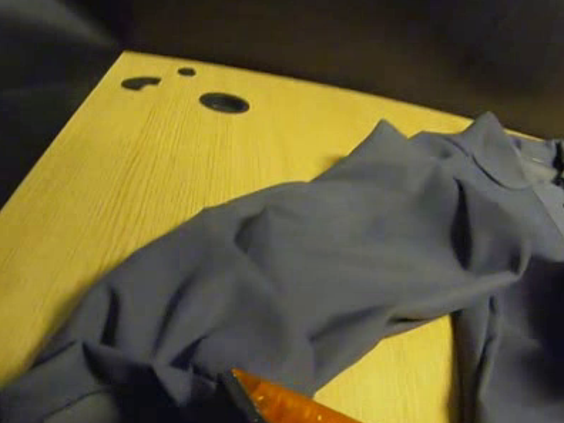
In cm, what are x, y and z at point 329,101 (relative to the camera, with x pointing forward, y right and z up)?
(53.4, 6.3, 14.4)

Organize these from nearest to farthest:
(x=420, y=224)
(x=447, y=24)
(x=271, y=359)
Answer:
(x=271, y=359) → (x=420, y=224) → (x=447, y=24)

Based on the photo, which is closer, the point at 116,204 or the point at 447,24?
the point at 116,204

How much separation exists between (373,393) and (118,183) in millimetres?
223

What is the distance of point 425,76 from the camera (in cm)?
56.9

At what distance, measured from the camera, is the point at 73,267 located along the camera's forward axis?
0.731 ft

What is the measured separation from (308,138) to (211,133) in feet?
0.32

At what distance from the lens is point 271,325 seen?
0.21m

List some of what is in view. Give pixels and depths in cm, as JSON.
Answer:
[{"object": "counter", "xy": [111, 197], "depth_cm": 28.2}]

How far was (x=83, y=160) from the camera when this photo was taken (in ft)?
1.01

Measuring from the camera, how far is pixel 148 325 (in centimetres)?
19.5

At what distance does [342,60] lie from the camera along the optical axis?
547 mm

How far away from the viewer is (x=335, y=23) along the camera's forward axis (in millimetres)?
499

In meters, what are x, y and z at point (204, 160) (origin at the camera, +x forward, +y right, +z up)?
(0.354, -0.061, 0.046)

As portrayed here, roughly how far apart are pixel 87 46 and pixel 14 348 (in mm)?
438

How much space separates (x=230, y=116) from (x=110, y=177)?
0.565 feet

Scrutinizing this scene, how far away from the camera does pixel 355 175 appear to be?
1.172ft

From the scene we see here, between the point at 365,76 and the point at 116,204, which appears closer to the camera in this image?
the point at 116,204
